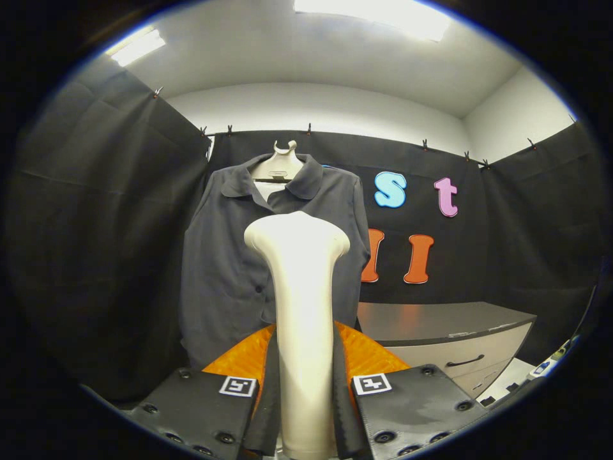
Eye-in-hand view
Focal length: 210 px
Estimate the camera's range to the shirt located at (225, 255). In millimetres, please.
462 mm
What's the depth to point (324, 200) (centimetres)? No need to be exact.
49 cm
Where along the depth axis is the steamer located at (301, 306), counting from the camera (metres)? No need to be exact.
0.11 m
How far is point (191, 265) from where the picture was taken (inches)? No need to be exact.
17 in
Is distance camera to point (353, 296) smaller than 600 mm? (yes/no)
yes
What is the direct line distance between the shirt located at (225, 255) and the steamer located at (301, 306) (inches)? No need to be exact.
16 in
